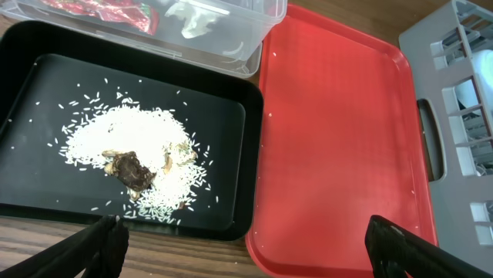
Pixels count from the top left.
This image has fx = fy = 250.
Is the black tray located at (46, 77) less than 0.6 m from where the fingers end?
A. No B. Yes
B. Yes
